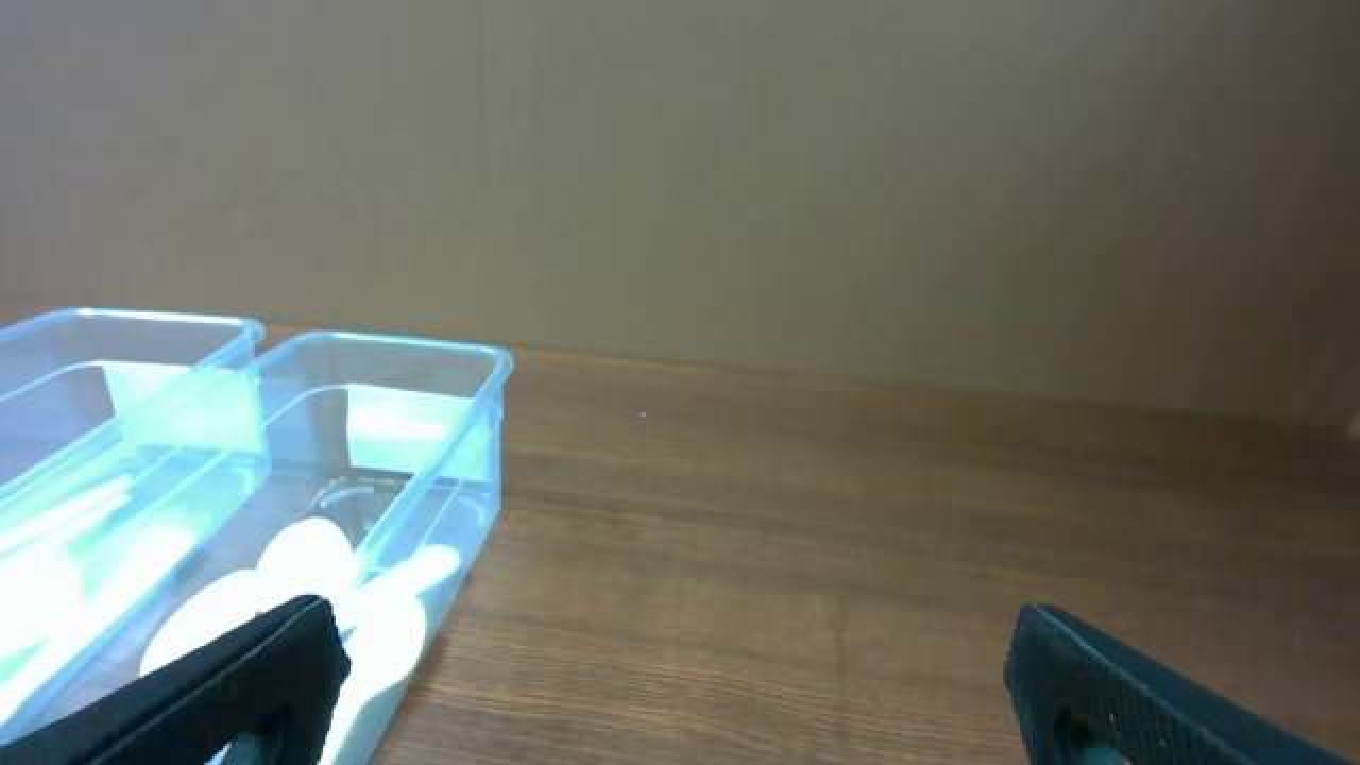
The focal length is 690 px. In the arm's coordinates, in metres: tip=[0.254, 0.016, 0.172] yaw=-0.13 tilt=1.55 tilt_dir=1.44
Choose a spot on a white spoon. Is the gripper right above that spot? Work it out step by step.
White spoon: pixel (385, 644)
Where the gripper would land: below the image
Offset right in the image ~ -0.118 m
Offset up in the image ~ 0.152 m
Image right, in the arm's axes = (cos(yaw), sin(yaw)) = (cos(-0.13), sin(-0.13)) = (0.992, -0.130)
Image up, in the arm's axes = (-sin(yaw), cos(yaw)) = (0.130, 0.992)
Move = offset right * image right + offset up * image up = -0.118 * (0.992, -0.130) + 0.152 * (0.130, 0.992) = (-0.097, 0.166) m
Goal = tip + move = (0.254, 0.016) + (-0.097, 0.166) = (0.157, 0.182) m
Distance to move = sqrt((-0.097)**2 + 0.166**2) = 0.192 m
Lined up (within 0.02 m)? 0.192 >= 0.02, so no
